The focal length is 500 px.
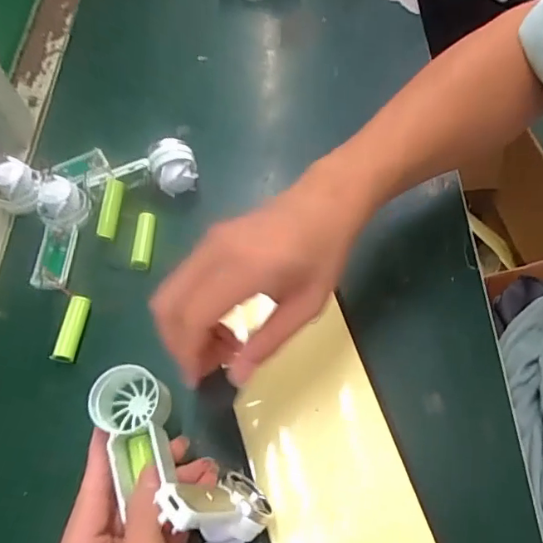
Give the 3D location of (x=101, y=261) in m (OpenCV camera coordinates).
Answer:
(-0.135, -0.005, 0.434)

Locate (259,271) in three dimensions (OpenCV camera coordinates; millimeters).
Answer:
(-5, 1, 272)

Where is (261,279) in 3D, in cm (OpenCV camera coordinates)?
(-0.4, 0.5, 27.2)

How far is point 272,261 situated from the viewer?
0.896 ft

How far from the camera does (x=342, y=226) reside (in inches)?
11.76

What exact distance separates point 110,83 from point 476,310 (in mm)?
413

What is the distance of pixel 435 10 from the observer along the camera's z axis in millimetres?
865

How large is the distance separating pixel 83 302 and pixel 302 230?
0.202 metres

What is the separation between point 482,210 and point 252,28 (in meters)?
0.710

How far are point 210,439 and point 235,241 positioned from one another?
158 millimetres

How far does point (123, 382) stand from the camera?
0.340 metres

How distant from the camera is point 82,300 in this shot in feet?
1.322

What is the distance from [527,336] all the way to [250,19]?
0.461m

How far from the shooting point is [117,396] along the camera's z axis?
337 mm

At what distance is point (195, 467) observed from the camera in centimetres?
31.1

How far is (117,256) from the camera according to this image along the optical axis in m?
0.440

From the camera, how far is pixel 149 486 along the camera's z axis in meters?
0.287
